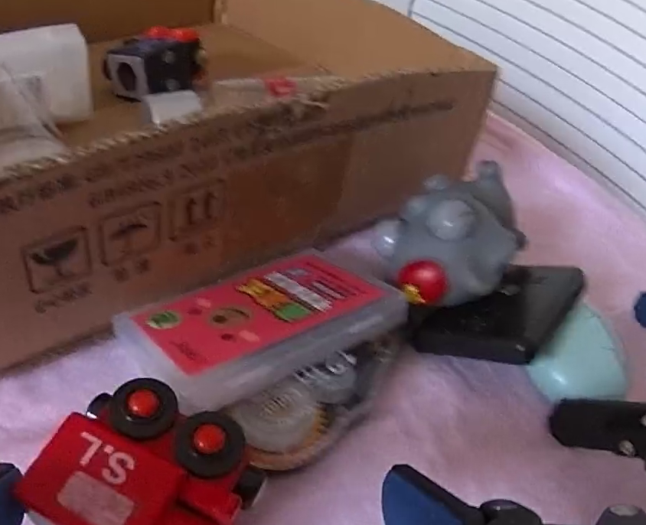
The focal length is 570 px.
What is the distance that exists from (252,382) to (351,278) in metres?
0.062

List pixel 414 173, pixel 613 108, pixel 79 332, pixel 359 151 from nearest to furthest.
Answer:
pixel 79 332 < pixel 359 151 < pixel 414 173 < pixel 613 108

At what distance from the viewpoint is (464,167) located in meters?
0.283

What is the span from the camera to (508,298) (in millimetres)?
211

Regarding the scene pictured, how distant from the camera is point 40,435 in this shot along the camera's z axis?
0.154m

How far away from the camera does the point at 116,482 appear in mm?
122

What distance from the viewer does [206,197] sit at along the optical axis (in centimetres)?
17.8

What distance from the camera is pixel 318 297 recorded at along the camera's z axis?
19.4cm

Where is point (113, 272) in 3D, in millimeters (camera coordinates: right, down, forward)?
(-65, 2, 170)

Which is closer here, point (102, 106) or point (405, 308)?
point (405, 308)

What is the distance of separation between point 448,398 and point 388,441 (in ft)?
0.107

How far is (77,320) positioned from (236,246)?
62 millimetres

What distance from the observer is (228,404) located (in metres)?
0.159

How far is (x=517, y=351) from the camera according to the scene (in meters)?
0.186

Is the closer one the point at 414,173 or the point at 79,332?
the point at 79,332

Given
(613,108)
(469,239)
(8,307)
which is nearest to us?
(8,307)

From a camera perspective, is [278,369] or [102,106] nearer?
[278,369]

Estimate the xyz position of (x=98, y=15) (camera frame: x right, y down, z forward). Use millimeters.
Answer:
(-143, -174, 343)

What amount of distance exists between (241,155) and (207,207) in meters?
0.020

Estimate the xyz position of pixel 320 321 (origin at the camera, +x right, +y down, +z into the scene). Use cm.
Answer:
(-0.1, 1.9, 18.0)

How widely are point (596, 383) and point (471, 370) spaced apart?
51mm

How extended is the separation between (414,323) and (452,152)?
0.319ft

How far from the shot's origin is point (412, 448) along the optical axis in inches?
7.15
